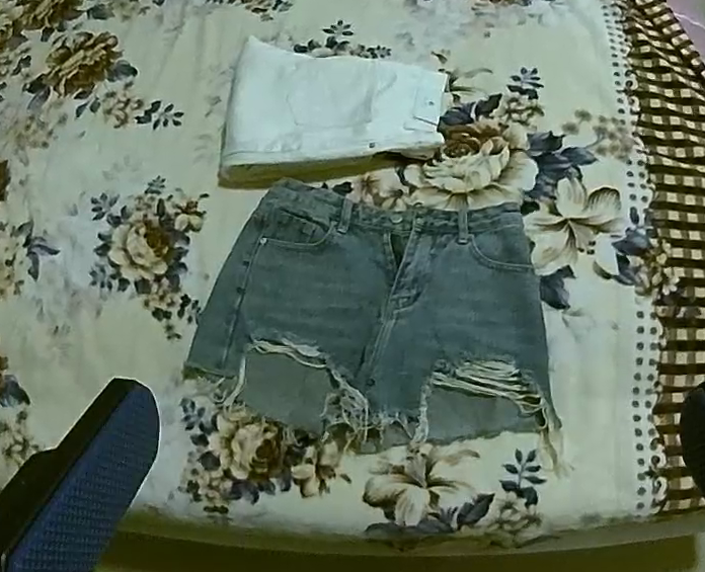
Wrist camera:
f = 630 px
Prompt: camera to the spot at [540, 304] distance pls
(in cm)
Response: Looks like 83.5 centimeters.

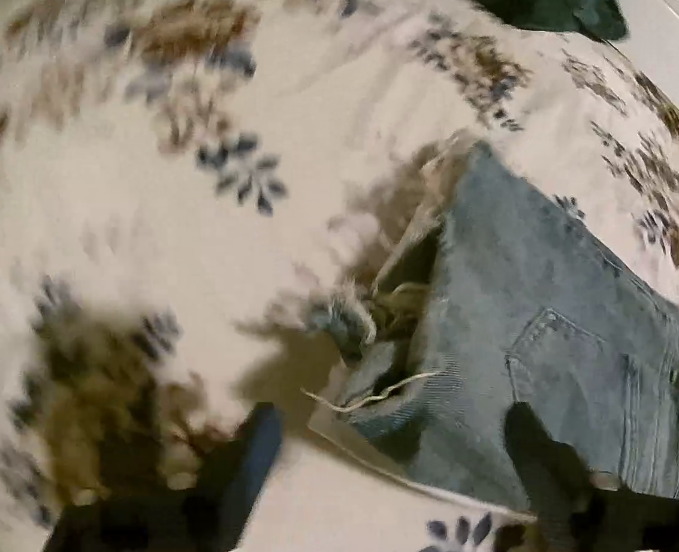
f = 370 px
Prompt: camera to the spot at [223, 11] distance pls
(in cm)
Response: Looks like 34.6 centimeters.

